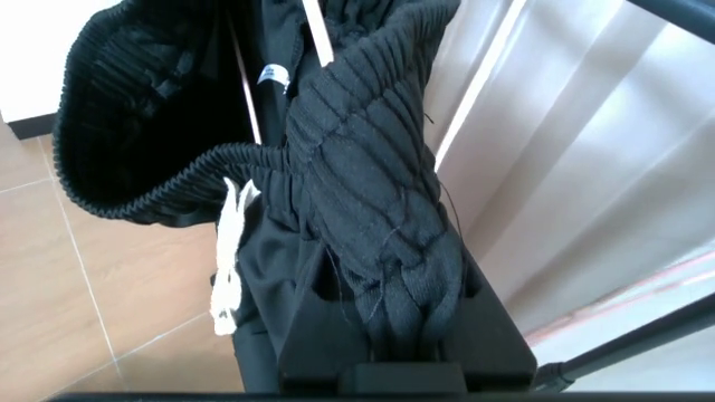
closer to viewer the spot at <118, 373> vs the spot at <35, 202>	The spot at <118, 373>.
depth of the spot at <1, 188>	1.30 m.
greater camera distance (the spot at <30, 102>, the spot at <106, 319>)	The spot at <30, 102>.
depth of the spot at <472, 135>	0.76 m.
